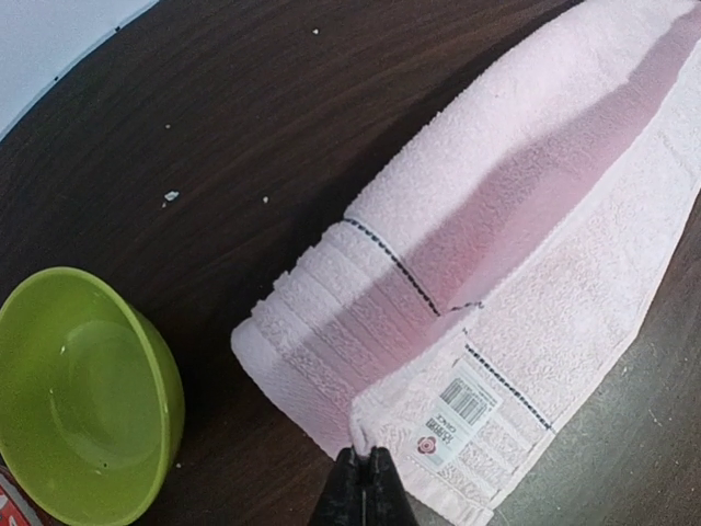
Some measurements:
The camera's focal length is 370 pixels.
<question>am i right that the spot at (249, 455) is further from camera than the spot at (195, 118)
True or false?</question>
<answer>False.</answer>
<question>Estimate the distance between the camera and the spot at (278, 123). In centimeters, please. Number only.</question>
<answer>19.0</answer>
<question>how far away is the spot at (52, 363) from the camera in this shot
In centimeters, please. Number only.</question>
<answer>14.3</answer>
